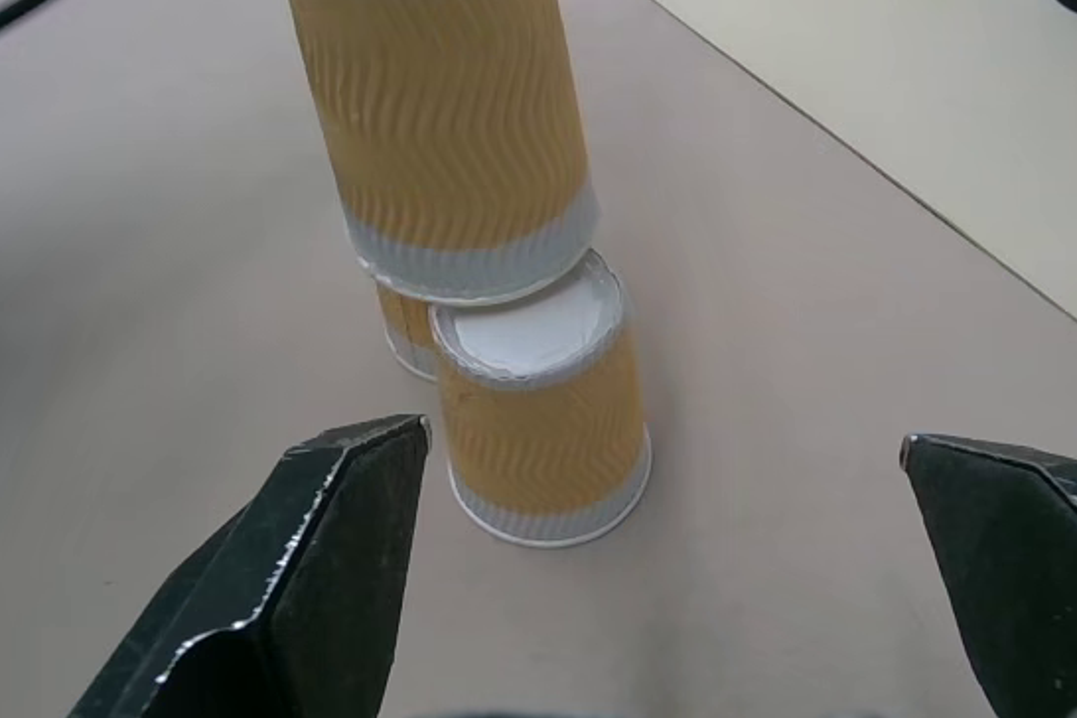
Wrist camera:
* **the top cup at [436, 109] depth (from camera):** 6in
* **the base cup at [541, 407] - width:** 2in
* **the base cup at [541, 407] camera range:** 8in
